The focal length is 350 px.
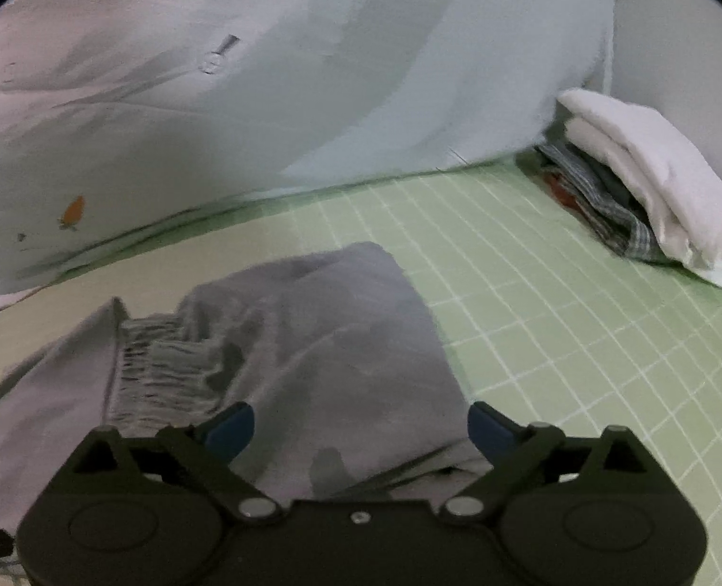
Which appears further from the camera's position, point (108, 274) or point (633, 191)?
point (108, 274)

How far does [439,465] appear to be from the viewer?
0.184 meters

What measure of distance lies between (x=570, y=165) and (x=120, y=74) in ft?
1.908

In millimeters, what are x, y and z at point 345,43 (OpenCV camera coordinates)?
(-18, -295, 342)

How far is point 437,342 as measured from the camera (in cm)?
26.7

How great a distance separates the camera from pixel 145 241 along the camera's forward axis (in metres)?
0.454

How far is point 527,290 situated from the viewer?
313 mm

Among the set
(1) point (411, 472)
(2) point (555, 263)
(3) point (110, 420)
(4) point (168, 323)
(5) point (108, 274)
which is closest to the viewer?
(1) point (411, 472)

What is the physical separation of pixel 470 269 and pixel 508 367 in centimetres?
12.4

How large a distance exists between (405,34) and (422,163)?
198 mm

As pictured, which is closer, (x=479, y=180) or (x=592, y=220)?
(x=592, y=220)

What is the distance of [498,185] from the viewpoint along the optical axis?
0.482m

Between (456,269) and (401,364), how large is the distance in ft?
0.456

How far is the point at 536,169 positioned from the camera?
50.3 centimetres

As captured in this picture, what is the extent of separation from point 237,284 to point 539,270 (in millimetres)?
298

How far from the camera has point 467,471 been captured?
7.18 inches

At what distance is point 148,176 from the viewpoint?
1.224ft

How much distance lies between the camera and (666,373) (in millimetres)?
222

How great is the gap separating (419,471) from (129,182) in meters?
0.449

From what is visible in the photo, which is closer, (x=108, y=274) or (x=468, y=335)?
(x=468, y=335)

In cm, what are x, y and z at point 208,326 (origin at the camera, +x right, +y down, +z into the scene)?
(-13.0, 2.7, 28.1)

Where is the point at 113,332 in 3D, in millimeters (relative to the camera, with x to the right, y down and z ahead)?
(-235, 32, 276)

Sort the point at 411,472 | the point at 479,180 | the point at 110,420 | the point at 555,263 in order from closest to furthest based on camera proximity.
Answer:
the point at 411,472
the point at 110,420
the point at 555,263
the point at 479,180
